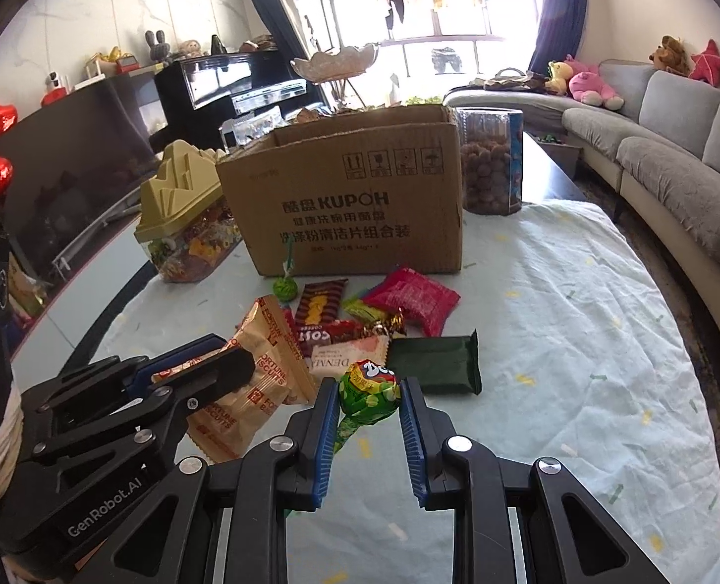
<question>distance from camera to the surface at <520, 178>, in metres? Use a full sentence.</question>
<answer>The camera is separated from the surface at <520, 178> by 0.346 m.</answer>
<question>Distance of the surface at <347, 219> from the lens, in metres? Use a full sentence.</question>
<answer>The range from the camera to the surface at <347, 219> is 0.279 m.</answer>
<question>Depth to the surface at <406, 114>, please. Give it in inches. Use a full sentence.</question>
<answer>Looking through the camera, the surface at <406, 114> is about 12.7 in away.</answer>
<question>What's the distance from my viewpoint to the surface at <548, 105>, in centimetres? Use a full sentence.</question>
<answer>The surface at <548, 105> sits 130.0 cm from the camera.</answer>
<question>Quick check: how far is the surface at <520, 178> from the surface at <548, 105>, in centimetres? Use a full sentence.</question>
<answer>The distance from the surface at <520, 178> to the surface at <548, 105> is 162.4 cm.</answer>
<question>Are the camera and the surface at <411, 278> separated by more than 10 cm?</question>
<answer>Yes</answer>
